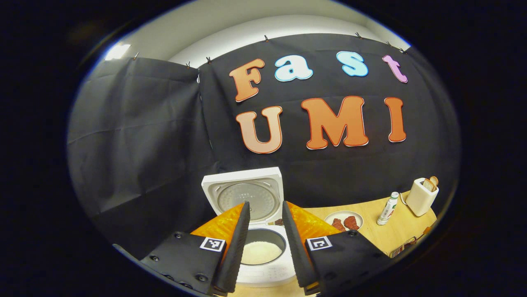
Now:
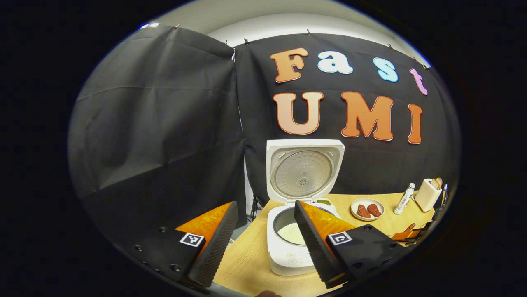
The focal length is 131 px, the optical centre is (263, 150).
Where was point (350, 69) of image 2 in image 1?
[309, 72]
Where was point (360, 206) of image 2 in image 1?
[335, 220]
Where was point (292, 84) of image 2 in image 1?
[251, 101]
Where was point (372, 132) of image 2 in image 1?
[342, 139]
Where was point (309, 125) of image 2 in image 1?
[272, 142]
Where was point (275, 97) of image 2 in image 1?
[237, 118]
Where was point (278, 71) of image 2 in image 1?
[237, 89]
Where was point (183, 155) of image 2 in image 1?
[157, 185]
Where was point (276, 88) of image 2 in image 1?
[238, 108]
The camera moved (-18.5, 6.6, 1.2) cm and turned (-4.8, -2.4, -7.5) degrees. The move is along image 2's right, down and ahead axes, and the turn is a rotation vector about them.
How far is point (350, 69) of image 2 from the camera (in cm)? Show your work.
Same point in image 1: (309, 72)
Lens distortion: too large to triangulate
Depth ≈ 53.0 cm
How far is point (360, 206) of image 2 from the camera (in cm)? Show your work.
Same point in image 1: (335, 220)
Lens distortion: too large to triangulate
Depth ≈ 49.4 cm
